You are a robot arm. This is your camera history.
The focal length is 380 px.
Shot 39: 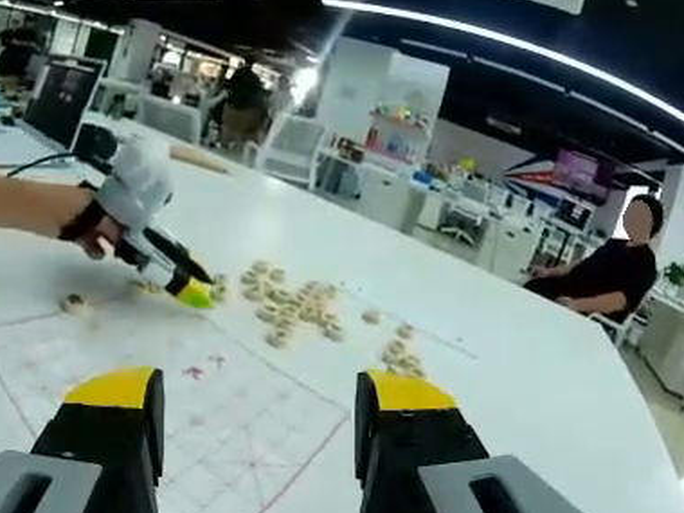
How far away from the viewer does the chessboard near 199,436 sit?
About 0.9 feet
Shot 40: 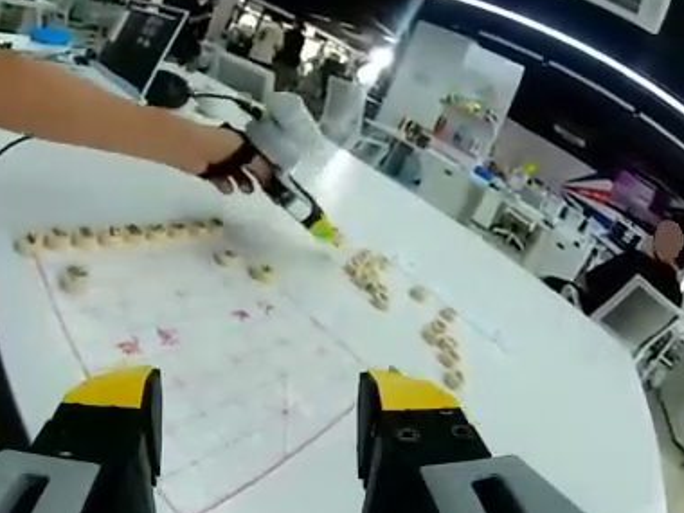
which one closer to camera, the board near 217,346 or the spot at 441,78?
The board near 217,346
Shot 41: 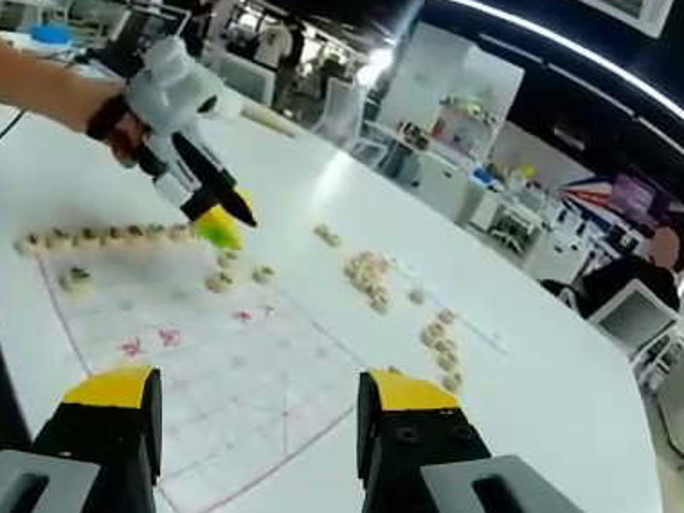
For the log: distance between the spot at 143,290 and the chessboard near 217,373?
About 0.4 feet
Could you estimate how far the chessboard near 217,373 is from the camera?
About 1.0 feet
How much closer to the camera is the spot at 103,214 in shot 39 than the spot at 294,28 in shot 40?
12.9 feet
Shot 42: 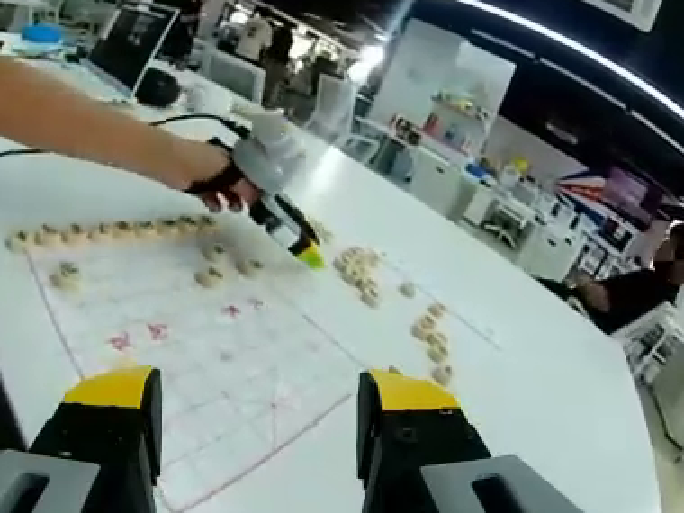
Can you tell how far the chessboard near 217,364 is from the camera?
About 1.0 feet
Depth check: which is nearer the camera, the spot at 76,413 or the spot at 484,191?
The spot at 76,413
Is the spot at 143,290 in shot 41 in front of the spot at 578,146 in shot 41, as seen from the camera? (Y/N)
Y
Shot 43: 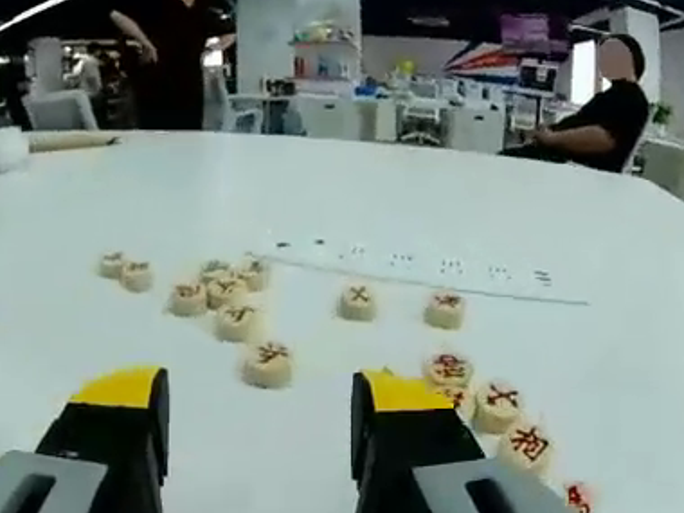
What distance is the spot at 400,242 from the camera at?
About 1.2 feet
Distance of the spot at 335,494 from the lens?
About 0.4 feet
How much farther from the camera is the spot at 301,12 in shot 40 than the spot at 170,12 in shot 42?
12.1 feet
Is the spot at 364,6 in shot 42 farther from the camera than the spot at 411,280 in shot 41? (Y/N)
Y
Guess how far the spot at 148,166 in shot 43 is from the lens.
About 1.9 feet
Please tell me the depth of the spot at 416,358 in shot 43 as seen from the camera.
About 0.7 feet
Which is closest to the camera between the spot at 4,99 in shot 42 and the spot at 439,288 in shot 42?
The spot at 4,99 in shot 42
